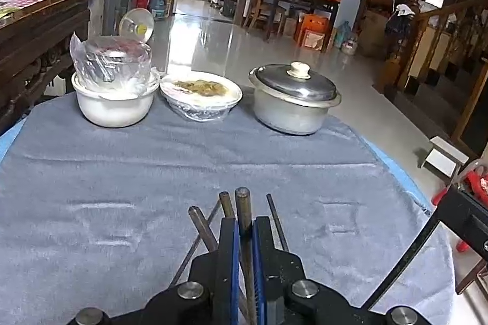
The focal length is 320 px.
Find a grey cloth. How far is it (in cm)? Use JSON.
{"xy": [81, 218], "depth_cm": 40.2}
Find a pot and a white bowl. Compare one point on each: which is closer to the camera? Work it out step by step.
Pot: at (294, 97), depth ≈ 67.1 cm
White bowl: at (104, 111), depth ≈ 57.3 cm
Comparison: 57.3 < 67.1
Closer: white bowl
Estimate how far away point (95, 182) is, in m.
0.47
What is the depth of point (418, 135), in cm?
250.8
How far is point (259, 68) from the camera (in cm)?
74.2
